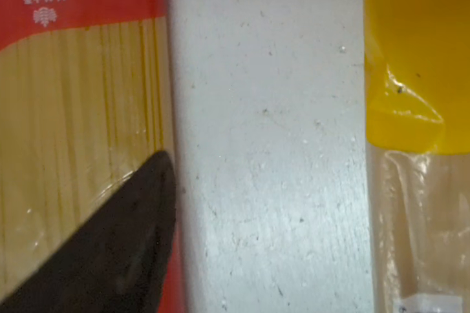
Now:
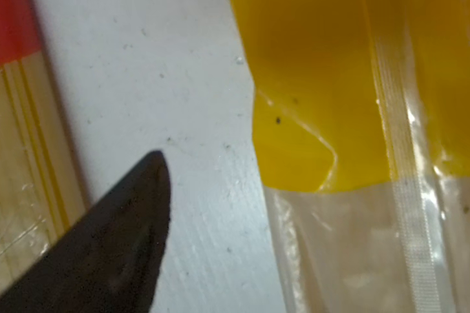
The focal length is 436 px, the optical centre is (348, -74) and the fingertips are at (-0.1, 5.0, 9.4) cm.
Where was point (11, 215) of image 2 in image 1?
[124, 153]
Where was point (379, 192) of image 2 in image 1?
out of view
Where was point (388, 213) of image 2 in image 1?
out of view
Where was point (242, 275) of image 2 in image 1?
[310, 244]
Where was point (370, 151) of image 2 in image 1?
out of view
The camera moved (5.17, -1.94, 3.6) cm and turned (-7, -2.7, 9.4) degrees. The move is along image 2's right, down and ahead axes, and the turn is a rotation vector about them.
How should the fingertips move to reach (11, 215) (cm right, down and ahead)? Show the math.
Same point in image 1: (124, 153)
Lens distortion: small
Without the rotation = (124, 153) rotated by (7, 2.7, -9.4) degrees = (194, 114)
Disparity in x = 194 − 11 = 183 px
Pixels from centre = 194 − 348 = -154 px
Depth = (focal length × move right − pixels from centre × move ahead) ÷ disparity = (436 × 5.17 − (-154) × 3.6) ÷ 183 = (2254.12 − (-554.4)) ÷ 183 = 2808.52 ÷ 183 = 15.3 cm
Right of the camera ≈ -11.9 cm
Down from the camera ≈ 9.5 cm
From the fingertips = (right, down, depth) − fingertips = (-11.9, 9.5, 15.3) − (-0.1, 5.0, 9.4) = (-11.8, 4.5, 5.9) cm
Between the fingers? no
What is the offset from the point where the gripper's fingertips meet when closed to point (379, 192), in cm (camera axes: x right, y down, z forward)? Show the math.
Same point in image 1: out of view, so can't triangulate
Estimated depth ≈ 11.8 cm
Right of the camera ≈ 0.9 cm
Down from the camera ≈ 6.8 cm
From the fingertips = (right, down, depth) − fingertips = (0.9, 6.8, 11.8) − (-0.1, 5.0, 9.4) = (1.0, 1.8, 2.4) cm
Between the fingers? no
